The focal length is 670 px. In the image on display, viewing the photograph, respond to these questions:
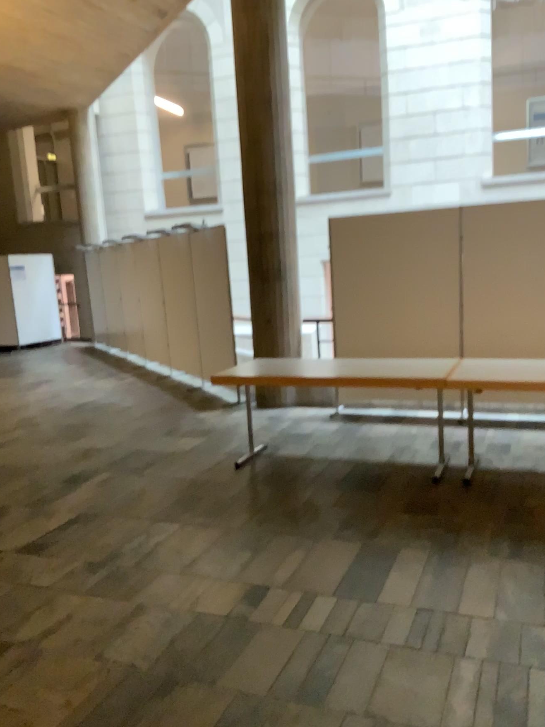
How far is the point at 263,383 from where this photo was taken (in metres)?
4.75

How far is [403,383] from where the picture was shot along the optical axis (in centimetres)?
446

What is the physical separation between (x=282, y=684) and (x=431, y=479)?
7.75 ft

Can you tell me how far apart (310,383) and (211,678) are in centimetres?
246

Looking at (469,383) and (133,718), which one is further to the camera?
(469,383)

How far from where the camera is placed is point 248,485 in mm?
4610

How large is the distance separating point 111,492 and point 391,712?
111 inches

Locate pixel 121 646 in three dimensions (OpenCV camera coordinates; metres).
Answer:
(-0.62, 1.16, 2.72)

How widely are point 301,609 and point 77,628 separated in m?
0.98

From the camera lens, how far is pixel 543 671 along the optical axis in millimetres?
2405

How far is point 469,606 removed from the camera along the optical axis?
9.44ft

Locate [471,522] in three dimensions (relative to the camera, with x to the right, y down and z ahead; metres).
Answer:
(1.13, 0.90, 3.75)

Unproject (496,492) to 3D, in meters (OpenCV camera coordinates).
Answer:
(1.42, 0.81, 4.19)

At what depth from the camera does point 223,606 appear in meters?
3.00

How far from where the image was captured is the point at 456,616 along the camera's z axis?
2.81 meters

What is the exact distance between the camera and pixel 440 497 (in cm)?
415

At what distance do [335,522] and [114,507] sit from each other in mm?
1449

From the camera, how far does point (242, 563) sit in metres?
3.43

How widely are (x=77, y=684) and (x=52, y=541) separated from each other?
4.75ft
